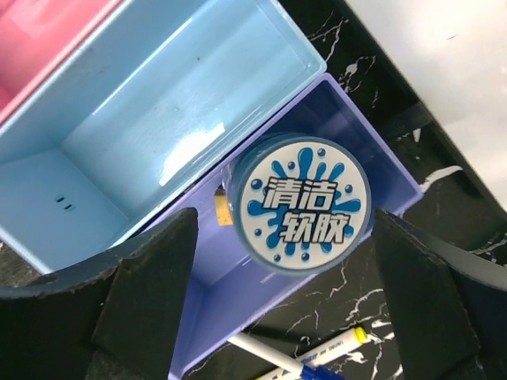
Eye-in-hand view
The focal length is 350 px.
[request] 4 cm forward along the gripper axis — would that still leave it short of the whiteboard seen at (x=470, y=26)?
[reply] Yes.
[request] Must the end effector translate rightward to align with the purple bin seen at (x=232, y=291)?
[reply] No.
[request] right shift needed to reach the whiteboard?
[reply] Yes.
